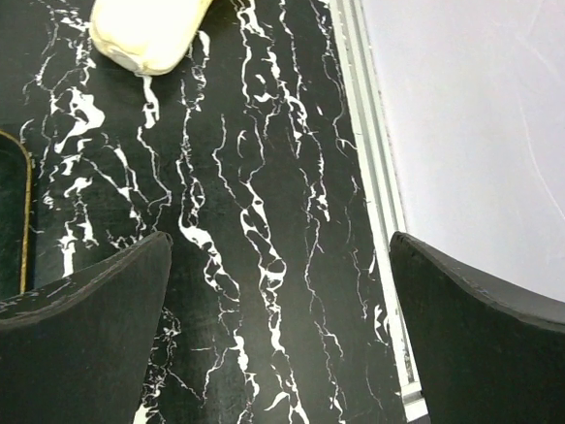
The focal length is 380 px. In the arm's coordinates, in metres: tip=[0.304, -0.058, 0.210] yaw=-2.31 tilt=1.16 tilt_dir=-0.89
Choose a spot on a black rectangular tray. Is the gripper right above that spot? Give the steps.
Black rectangular tray: at (1, 161)
Spot straight below the gripper: (210, 274)
Gap right in the picture ≈ -0.165 m
Gap up in the picture ≈ 0.082 m
Picture right, in the arm's axes = (cos(yaw), sin(yaw)) = (cos(-2.31), sin(-2.31)) = (-0.674, -0.739)
Picture up, in the arm's axes = (-sin(yaw), cos(yaw)) = (0.739, -0.674)
Move = gap right × picture right + gap up × picture up = -0.165 × (-0.674, -0.739) + 0.082 × (0.739, -0.674) = (0.172, 0.067) m
Target = tip + move = (0.304, -0.058) + (0.172, 0.067) = (0.476, 0.009) m
Length of the move = √(0.172² + 0.067²) = 0.185 m
Lined up (within 0.02 m)? 0.185 ≥ 0.02, so no
